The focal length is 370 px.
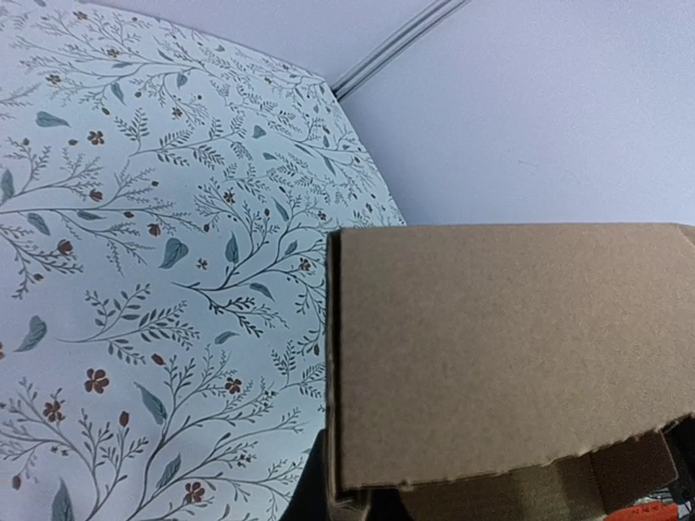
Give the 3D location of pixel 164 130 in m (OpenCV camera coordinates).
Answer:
(-0.178, -0.123, 0.322)

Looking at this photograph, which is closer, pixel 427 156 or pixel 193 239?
pixel 193 239

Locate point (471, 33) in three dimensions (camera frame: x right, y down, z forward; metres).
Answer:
(0.245, -0.427, 0.595)

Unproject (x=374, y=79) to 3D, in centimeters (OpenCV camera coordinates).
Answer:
(6.3, -37.1, 72.1)

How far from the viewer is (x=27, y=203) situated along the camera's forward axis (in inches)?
7.57

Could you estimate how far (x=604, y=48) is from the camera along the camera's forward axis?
18.29 inches

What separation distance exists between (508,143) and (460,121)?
10.0 cm

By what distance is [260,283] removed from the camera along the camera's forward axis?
0.332m

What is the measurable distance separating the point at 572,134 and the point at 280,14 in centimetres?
52.0

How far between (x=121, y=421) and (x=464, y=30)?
776 millimetres

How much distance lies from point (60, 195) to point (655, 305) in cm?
32.1

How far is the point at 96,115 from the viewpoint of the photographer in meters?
0.265

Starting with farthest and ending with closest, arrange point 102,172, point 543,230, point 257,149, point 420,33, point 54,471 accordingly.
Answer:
1. point 420,33
2. point 257,149
3. point 102,172
4. point 54,471
5. point 543,230

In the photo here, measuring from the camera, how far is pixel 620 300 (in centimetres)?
6.2

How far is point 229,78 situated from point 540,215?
53.6 centimetres

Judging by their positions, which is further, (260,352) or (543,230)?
(260,352)

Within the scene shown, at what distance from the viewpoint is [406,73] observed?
68.0 centimetres

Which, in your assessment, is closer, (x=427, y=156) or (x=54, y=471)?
(x=54, y=471)

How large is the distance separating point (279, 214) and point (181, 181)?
0.118m

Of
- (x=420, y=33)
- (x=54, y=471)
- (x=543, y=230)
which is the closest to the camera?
(x=543, y=230)

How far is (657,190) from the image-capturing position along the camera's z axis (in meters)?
0.451

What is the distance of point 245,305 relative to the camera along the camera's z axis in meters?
0.309

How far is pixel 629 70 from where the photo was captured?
446 millimetres
